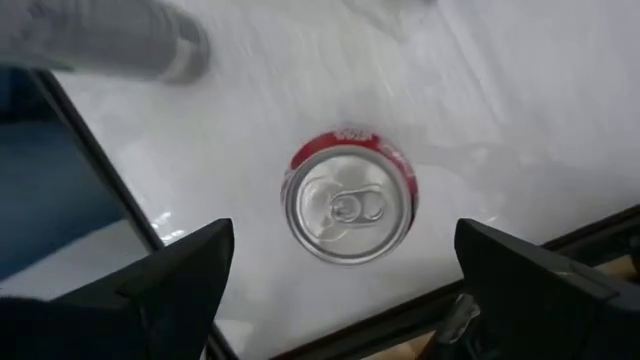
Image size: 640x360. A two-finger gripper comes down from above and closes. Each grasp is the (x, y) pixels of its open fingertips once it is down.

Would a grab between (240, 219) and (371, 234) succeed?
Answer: No

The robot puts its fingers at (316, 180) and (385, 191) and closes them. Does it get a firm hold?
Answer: No

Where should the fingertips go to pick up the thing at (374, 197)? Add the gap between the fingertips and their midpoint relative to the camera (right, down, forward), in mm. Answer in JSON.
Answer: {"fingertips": [[275, 169], [429, 203]], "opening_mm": 81, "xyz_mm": [18, 3, 166]}

